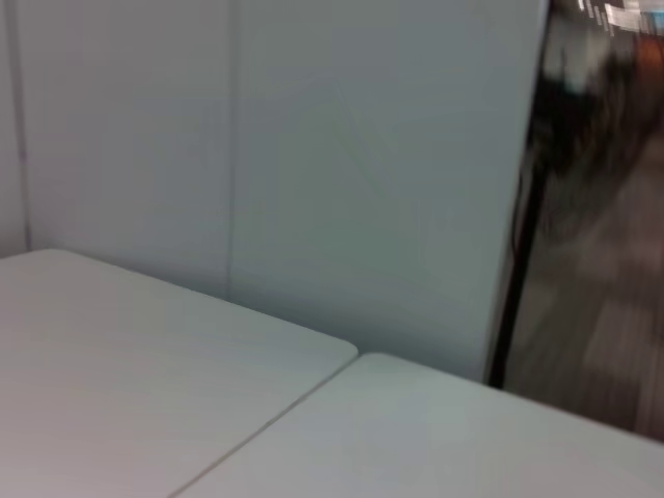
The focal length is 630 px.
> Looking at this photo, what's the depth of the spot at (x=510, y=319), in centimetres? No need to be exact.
161 centimetres.
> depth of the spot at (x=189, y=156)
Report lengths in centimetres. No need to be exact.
92 centimetres.
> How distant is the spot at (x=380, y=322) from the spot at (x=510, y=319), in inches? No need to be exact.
34 inches.
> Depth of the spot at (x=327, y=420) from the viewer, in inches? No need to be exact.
25 inches.
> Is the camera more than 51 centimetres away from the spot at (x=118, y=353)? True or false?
True.
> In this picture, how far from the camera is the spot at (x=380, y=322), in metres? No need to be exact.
0.85 metres.
